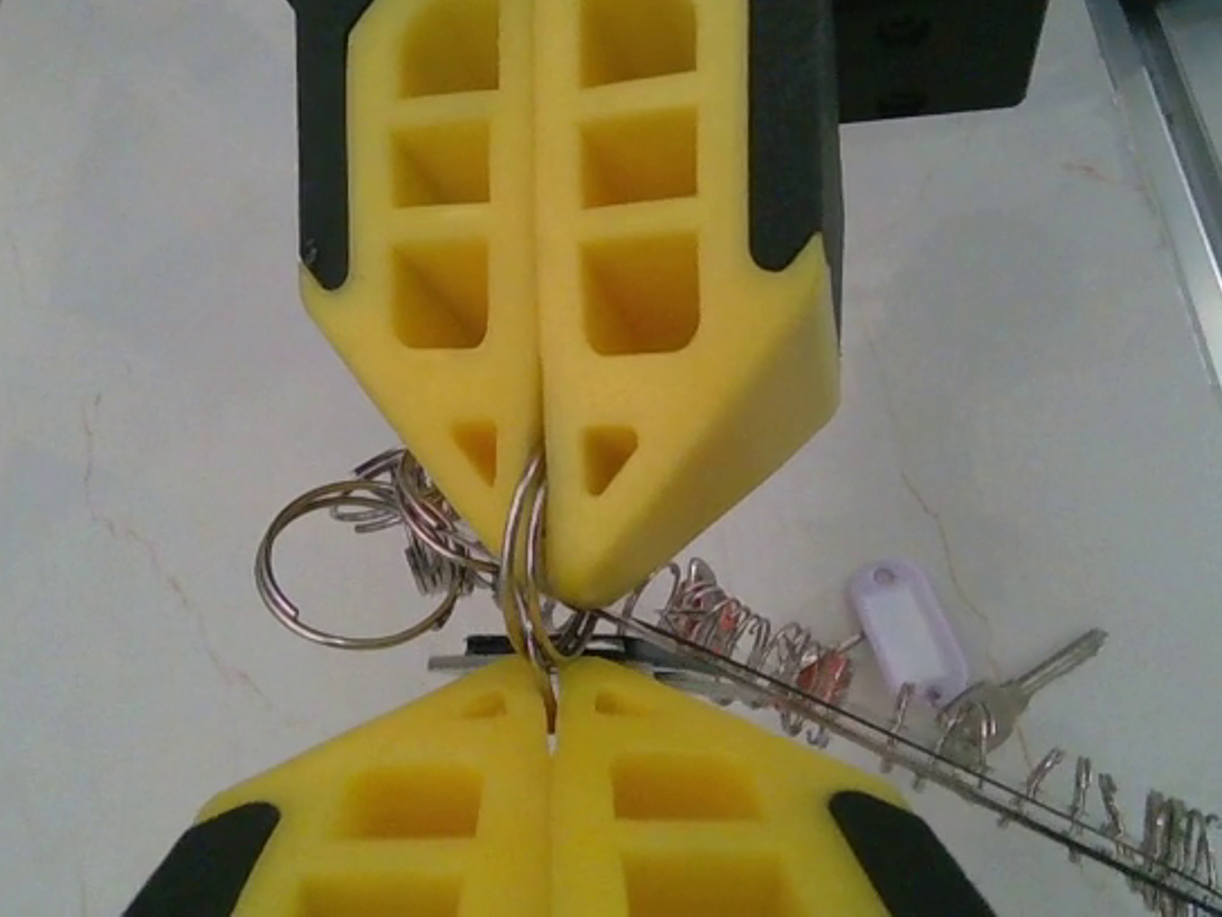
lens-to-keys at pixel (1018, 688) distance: 0.24m.
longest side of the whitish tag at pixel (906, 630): 0.04m.
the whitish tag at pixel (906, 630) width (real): 0.02m.
